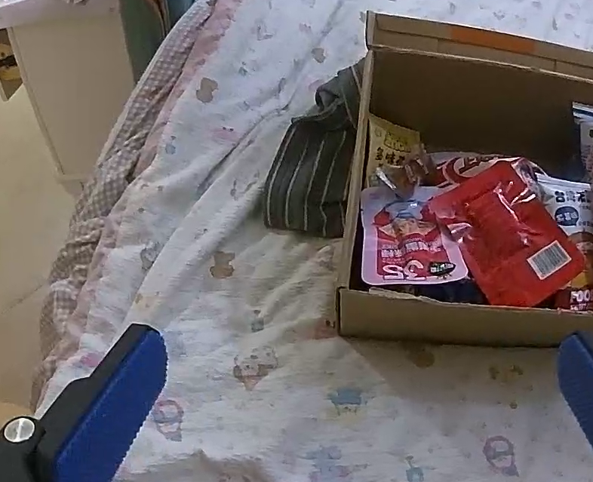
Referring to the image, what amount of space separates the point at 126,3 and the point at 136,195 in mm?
256

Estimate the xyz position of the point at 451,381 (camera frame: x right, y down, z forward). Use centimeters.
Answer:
(9.6, 9.1, 27.5)

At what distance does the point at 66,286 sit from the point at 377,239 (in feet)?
0.961

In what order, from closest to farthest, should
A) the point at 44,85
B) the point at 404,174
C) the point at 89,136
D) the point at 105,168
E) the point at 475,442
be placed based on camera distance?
1. the point at 475,442
2. the point at 404,174
3. the point at 105,168
4. the point at 44,85
5. the point at 89,136

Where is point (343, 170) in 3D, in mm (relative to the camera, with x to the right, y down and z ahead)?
(38, -57, 371)

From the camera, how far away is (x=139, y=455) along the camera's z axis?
0.814ft

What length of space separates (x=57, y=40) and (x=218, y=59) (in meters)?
0.463

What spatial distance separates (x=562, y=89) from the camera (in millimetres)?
291

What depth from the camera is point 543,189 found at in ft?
0.864

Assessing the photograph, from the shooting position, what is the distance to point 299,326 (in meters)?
0.309

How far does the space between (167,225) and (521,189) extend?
0.276 meters

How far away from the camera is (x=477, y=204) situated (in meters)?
0.277

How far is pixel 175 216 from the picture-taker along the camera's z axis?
388 millimetres

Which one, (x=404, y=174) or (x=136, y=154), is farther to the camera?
(x=136, y=154)

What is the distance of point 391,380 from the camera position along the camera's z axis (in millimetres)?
277

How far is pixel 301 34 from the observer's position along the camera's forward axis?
52.9 centimetres

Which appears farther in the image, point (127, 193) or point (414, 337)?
point (127, 193)
